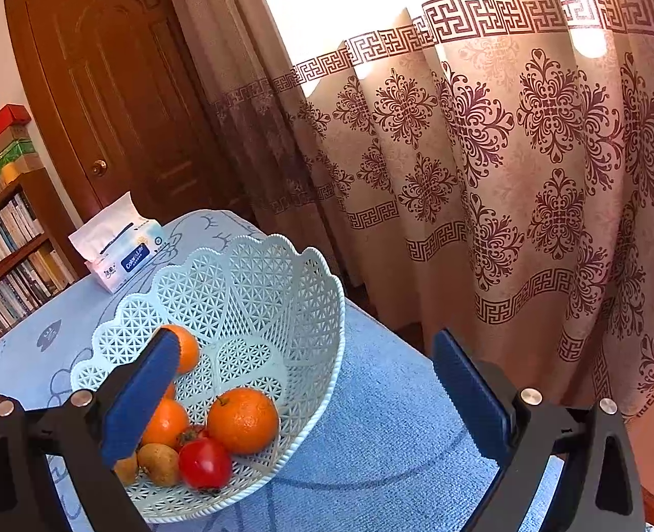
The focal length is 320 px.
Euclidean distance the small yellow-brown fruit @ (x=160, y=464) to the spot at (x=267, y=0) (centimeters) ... 81.9
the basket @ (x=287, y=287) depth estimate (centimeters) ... 22.7
